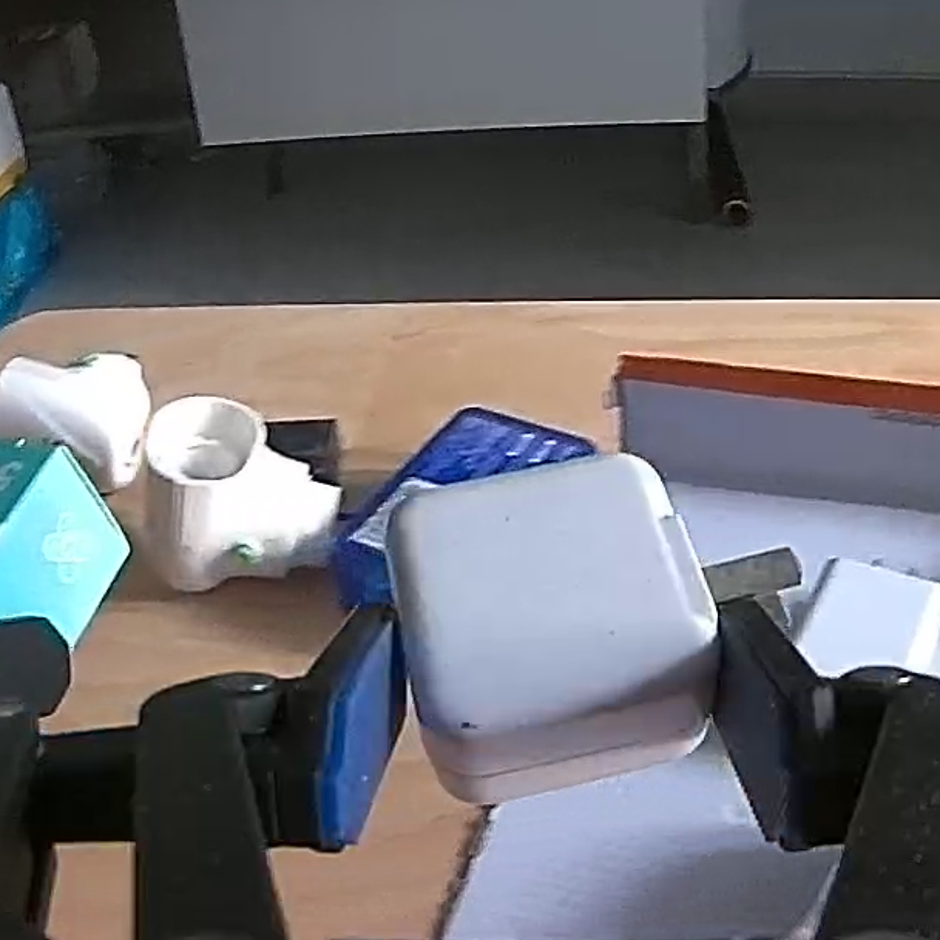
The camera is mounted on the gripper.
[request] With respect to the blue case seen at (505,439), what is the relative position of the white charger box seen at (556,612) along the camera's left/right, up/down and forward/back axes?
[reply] Right by 1.6 cm / down by 0.0 cm / back by 26.7 cm
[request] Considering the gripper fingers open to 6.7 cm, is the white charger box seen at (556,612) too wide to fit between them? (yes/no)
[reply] No
